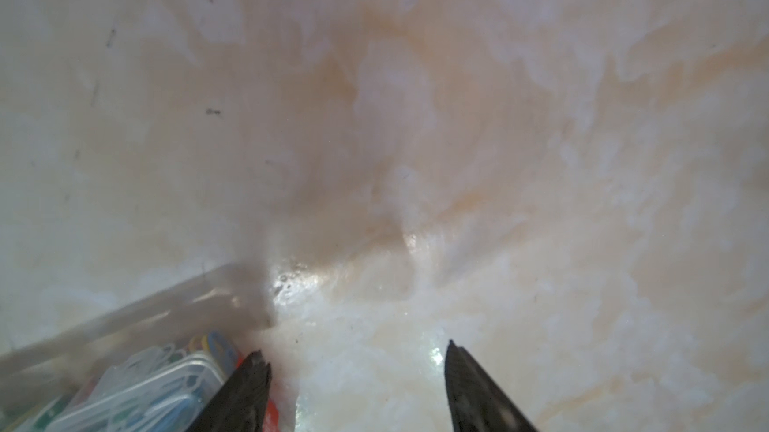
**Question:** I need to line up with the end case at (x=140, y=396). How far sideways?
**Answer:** Something like 6.4 centimetres left.

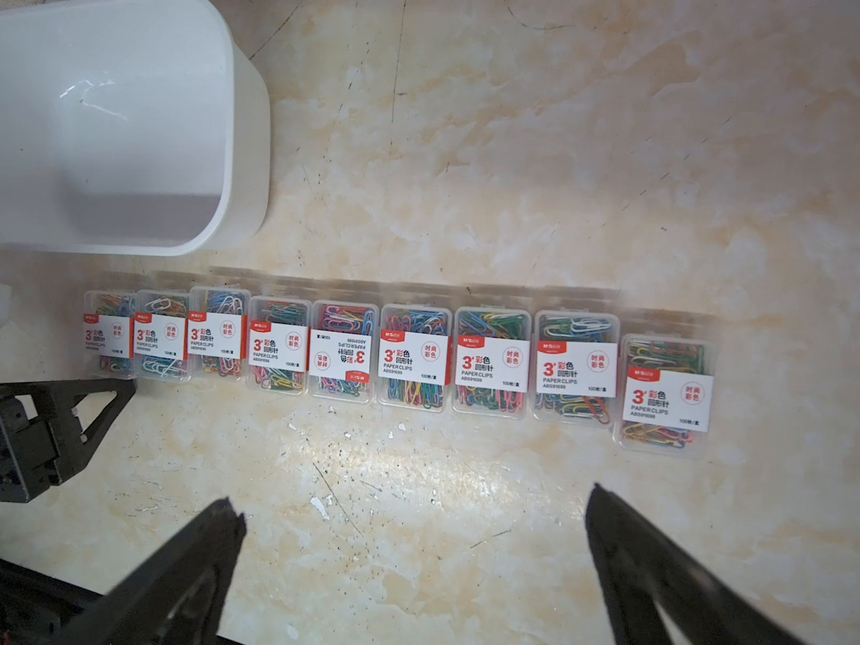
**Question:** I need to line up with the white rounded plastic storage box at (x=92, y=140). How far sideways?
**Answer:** Something like 29.5 centimetres left.

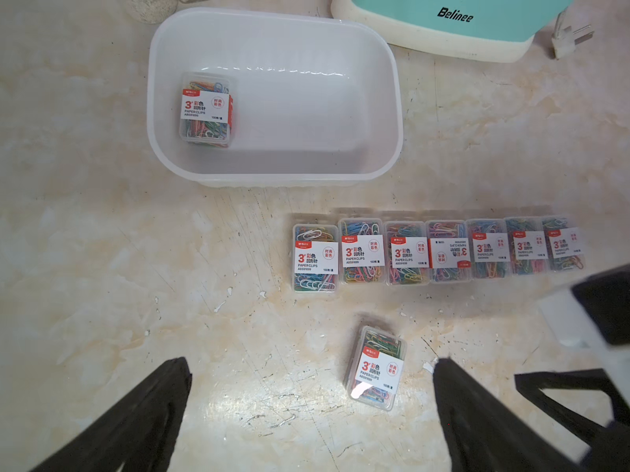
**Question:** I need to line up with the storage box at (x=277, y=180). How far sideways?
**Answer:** Something like 2.6 centimetres left.

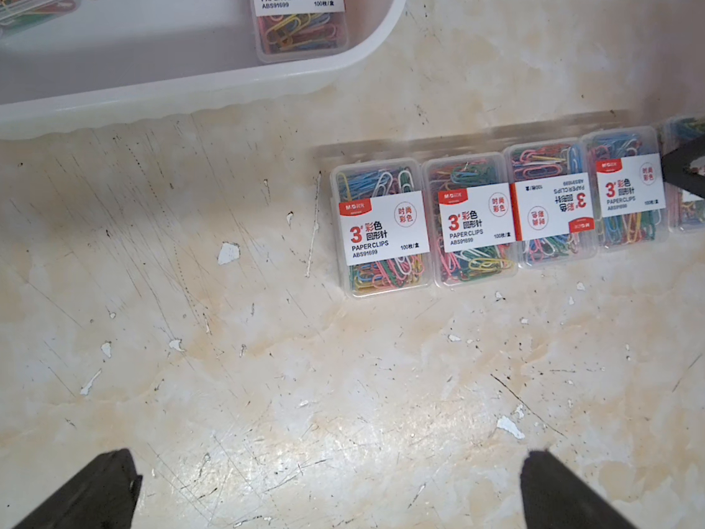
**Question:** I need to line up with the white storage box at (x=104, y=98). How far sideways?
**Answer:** Something like 8.4 centimetres left.

